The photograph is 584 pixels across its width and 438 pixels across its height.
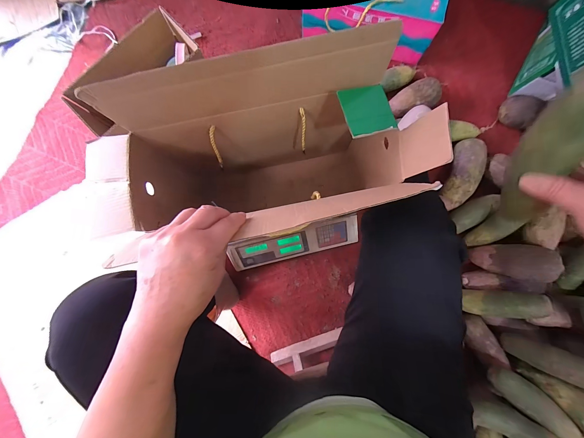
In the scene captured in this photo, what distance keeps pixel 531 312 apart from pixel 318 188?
517 mm

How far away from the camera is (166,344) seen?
0.21 metres

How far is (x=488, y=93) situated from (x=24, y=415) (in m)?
1.52

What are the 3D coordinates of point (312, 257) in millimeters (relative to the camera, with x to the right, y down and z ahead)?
(56, 103, 672)

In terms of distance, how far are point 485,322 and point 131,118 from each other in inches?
32.96

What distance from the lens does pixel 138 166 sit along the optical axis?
352 mm

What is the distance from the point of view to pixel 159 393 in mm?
218

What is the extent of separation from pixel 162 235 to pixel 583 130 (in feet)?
1.19

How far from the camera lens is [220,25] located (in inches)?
30.80

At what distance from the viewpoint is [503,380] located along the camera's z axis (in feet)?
1.69

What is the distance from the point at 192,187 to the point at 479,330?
0.70 meters

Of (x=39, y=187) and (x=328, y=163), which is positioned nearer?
(x=328, y=163)

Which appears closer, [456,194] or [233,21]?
[456,194]

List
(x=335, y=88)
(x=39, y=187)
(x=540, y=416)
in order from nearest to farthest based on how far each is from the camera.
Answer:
1. (x=335, y=88)
2. (x=540, y=416)
3. (x=39, y=187)

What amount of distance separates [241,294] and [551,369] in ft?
2.24

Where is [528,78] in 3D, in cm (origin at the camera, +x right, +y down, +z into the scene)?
(59.8, -35.4, 63.3)

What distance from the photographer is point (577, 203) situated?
0.23 meters

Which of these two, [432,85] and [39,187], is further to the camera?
[39,187]

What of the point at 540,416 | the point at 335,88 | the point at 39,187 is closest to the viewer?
the point at 335,88

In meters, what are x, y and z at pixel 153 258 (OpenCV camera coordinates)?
(-0.117, 0.033, 0.211)

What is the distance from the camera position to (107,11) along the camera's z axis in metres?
0.77

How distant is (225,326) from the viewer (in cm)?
66.1

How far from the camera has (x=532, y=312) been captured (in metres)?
0.52
